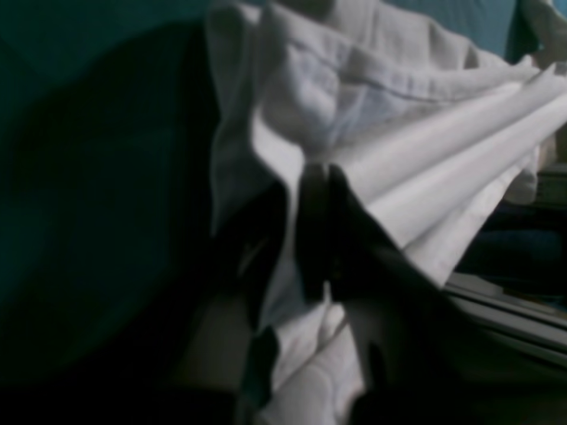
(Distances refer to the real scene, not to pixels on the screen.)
distance between the point at (15, 256) and the point at (80, 245):
1.3 centimeters
range the point at (189, 193) to the point at (51, 360):
5.6 centimeters
the point at (15, 256) camera range:
7.7 centimeters
depth at the point at (55, 198):
8.1 centimeters
the point at (80, 245) distance from lens:
8.6 centimeters
camera range to the point at (189, 193):
10.3 centimeters
